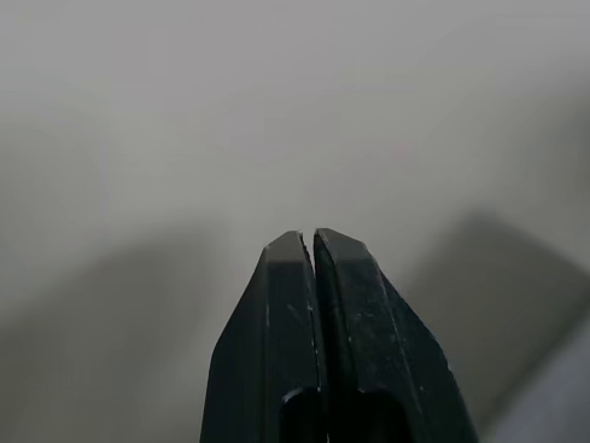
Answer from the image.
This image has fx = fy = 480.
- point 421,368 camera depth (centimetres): 6.4
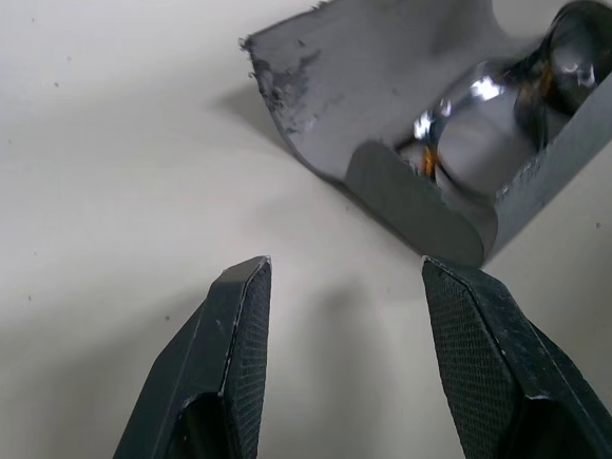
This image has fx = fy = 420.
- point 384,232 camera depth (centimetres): 14.5
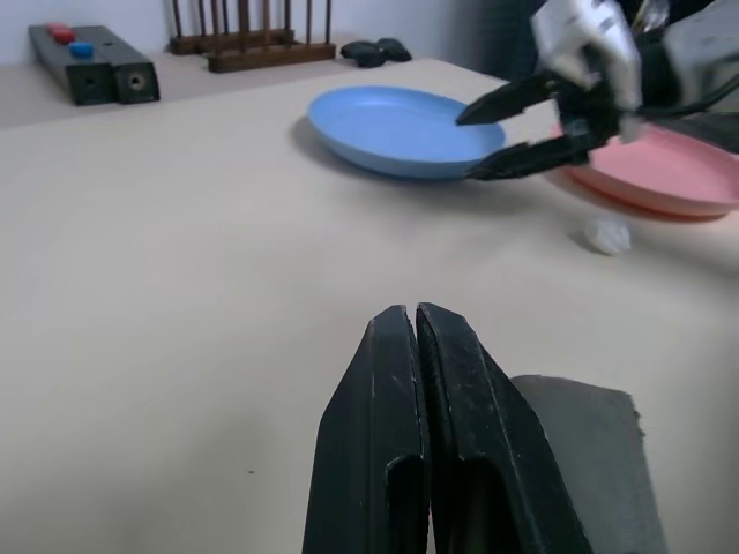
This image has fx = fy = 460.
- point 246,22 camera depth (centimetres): 67.0
